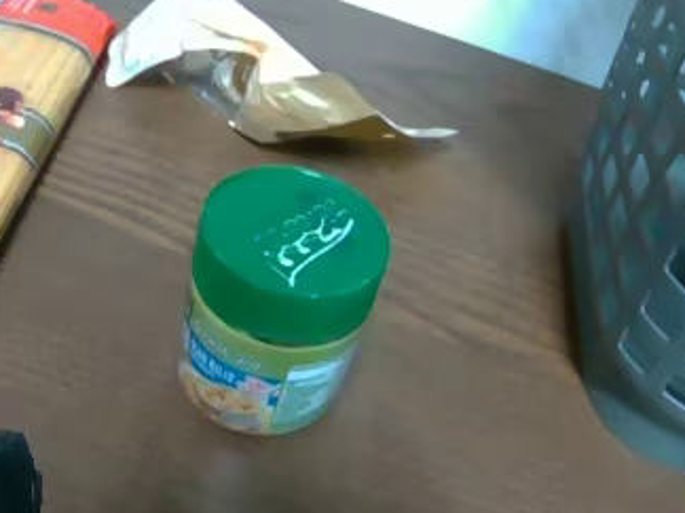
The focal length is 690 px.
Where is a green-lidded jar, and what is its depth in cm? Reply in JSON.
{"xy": [292, 237], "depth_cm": 22.7}
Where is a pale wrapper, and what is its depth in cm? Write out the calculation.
Location: (195, 41)
Endpoints: (131, 22), (437, 139)
Size in the image = sqrt((437 - 131)^2 + (139 - 22)^2) = 328 px
True size ≈ 20.1 cm
Depth = focal length * true size / size in the image = 690 * 20.1 / 328 = 42.3 cm
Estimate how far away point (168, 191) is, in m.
0.357
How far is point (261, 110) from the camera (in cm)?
39.1
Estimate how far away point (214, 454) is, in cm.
25.4
